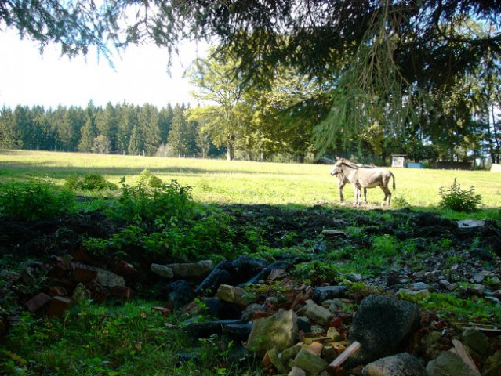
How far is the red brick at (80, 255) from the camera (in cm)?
471.9
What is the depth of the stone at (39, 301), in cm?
371.3
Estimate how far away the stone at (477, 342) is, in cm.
276.8
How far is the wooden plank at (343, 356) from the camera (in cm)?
269.1
